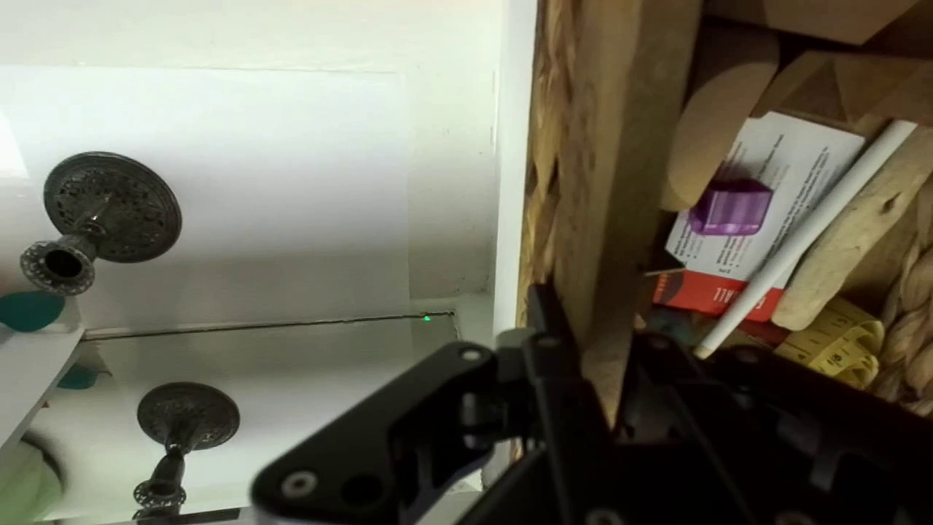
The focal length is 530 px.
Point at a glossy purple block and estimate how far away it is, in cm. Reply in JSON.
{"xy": [731, 208], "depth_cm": 20.6}
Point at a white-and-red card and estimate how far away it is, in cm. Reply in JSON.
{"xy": [794, 163], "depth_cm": 21.0}
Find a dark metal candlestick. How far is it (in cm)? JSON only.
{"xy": [110, 212], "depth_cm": 39.6}
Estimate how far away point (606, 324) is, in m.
0.118
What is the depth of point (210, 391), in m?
0.521
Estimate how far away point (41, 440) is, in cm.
52.2
